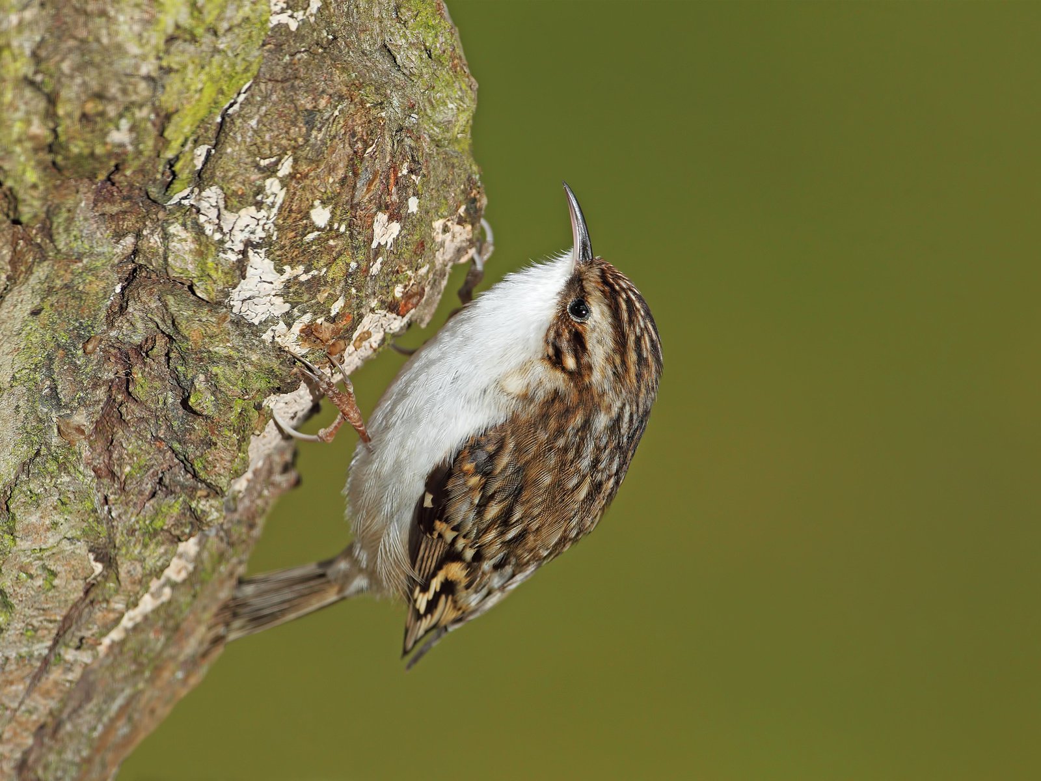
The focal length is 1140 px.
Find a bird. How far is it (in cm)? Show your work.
Position in the image: (483, 449)
Opposite edges: (237, 636), (633, 286)
Size in the image = sqrt((633 - 237)^2 + (636 - 286)^2) = 529 px
Actual size ≈ 9.0 cm
Depth = focal length * actual size / size in the image = 1140 * 9.0 / 529 = 19.4 cm
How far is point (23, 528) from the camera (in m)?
0.164
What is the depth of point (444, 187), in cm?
18.3
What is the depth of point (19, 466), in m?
0.161
